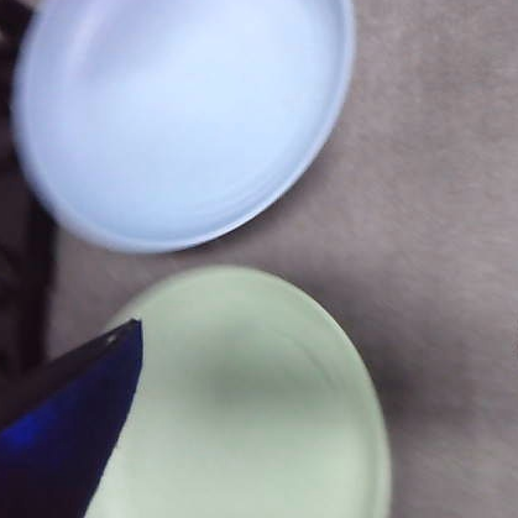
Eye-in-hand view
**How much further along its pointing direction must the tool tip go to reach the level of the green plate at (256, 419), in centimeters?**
14.9

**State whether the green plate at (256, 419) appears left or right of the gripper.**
left

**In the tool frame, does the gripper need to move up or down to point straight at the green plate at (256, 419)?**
down

